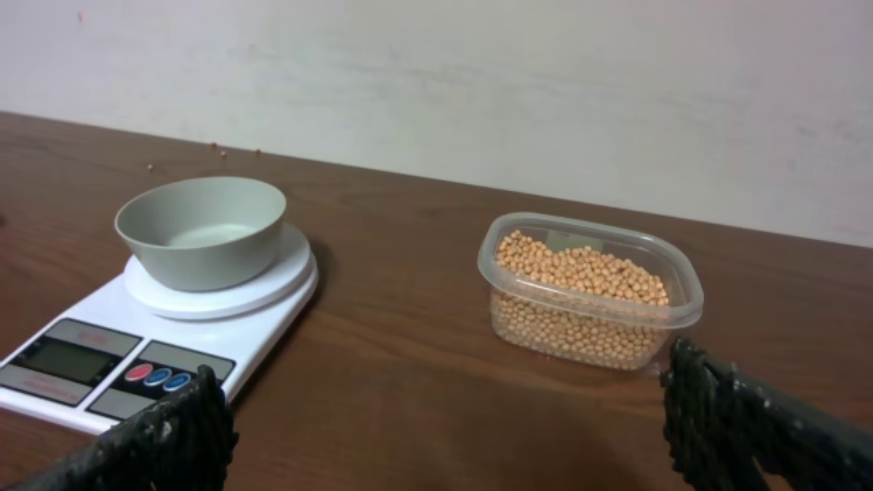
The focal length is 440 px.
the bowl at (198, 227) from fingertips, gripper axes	Left 20.7 centimeters; down 7.6 centimeters; forward 28.3 centimeters.
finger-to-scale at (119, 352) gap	29.1 centimeters.
